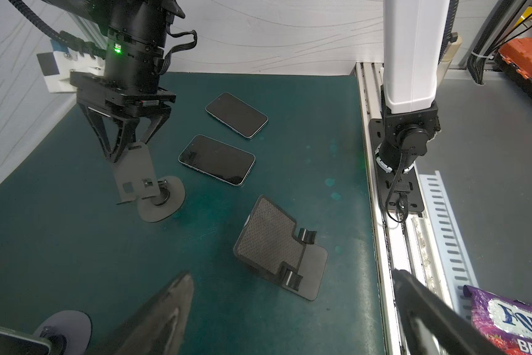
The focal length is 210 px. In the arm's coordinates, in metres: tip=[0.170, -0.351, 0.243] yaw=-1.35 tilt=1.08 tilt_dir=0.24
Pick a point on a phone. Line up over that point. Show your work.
Phone: at (245, 120)
Where the gripper would land: (299, 308)
Error right in the image: about -0.113 m
Error up in the image: about 0.331 m
Image right, in the arm's axes = (cos(yaw), sin(yaw)) = (cos(-1.35), sin(-1.35)) = (0.219, -0.976)
Image up, in the arm's axes = (-sin(yaw), cos(yaw)) = (0.976, 0.219)
Move = error right * image right + error up * image up = -0.113 * (0.219, -0.976) + 0.331 * (0.976, 0.219) = (0.298, 0.183) m
Target = tip + move = (0.170, -0.351) + (0.298, 0.183) = (0.468, -0.168) m
Length of the move = sqrt(0.298^2 + 0.183^2) = 0.350 m
Lined up before moving (within 0.02 m)? 0.350 >= 0.02, so no
